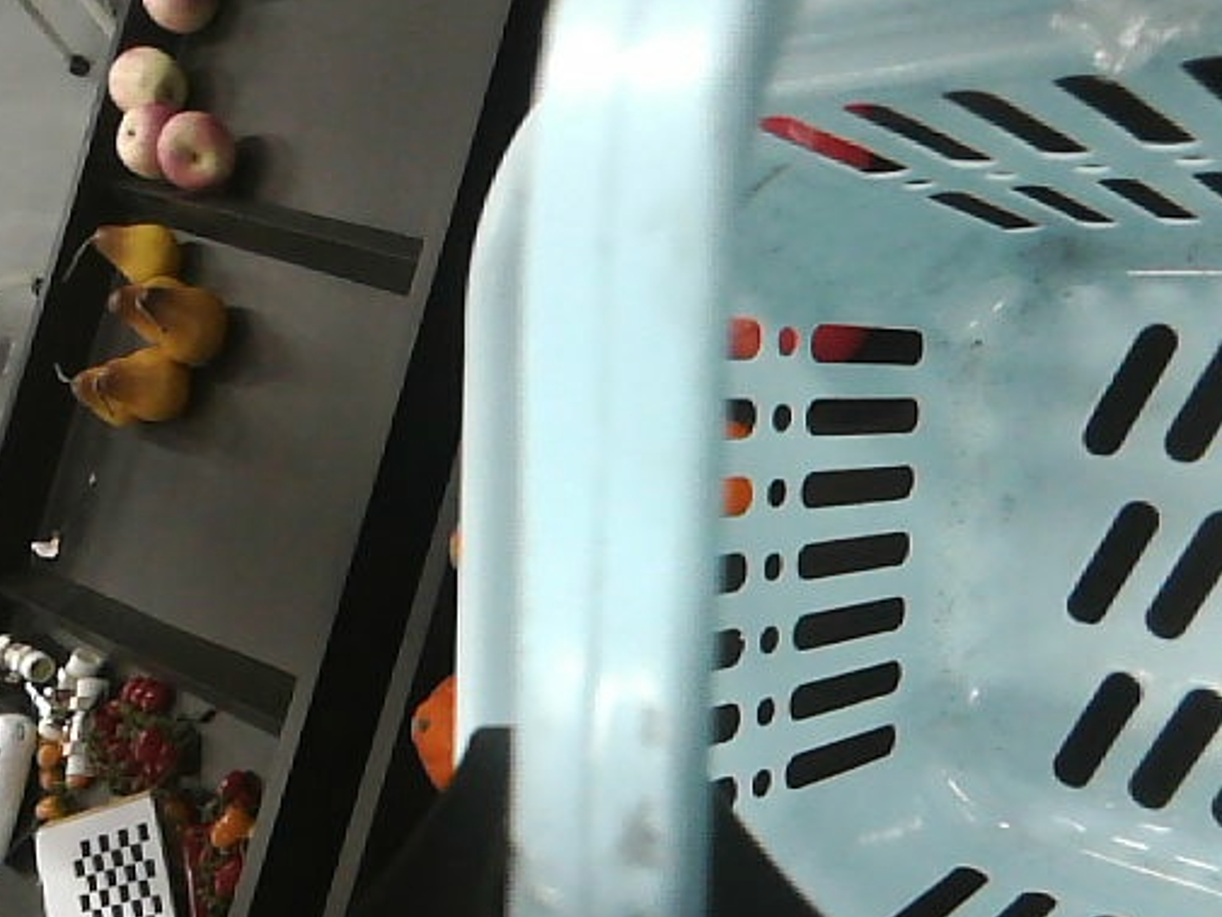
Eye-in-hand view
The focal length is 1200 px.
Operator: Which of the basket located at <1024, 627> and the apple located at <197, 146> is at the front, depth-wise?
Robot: The basket
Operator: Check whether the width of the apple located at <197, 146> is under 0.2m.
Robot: Yes
